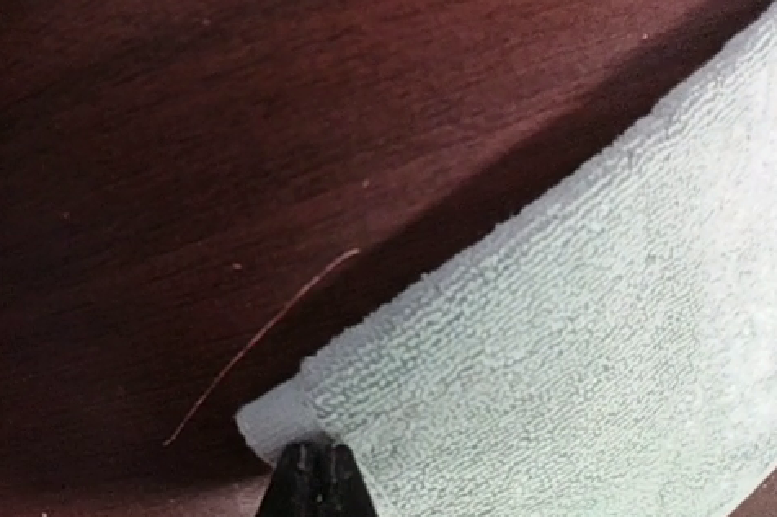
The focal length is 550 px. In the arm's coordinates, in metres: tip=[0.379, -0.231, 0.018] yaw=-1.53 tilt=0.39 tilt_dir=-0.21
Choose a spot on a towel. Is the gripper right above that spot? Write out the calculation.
Towel: at (593, 382)
Spot straight below the gripper: (312, 448)
Error right in the picture: about 0.062 m
Error up in the picture: about 0.008 m
Picture right, in the arm's axes = (cos(yaw), sin(yaw)) = (cos(-1.53), sin(-1.53)) = (0.041, -0.999)
Picture up, in the arm's axes = (-sin(yaw), cos(yaw)) = (0.999, 0.041)
Move = error right * picture right + error up * picture up = 0.062 * (0.041, -0.999) + 0.008 * (0.999, 0.041) = (0.011, -0.062) m
Goal = tip + move = (0.379, -0.231) + (0.011, -0.062) = (0.390, -0.293) m
Distance to move = sqrt(0.011^2 + (-0.062)^2) = 0.063 m
Lined up (within 0.02 m)? 0.063 >= 0.02, so no
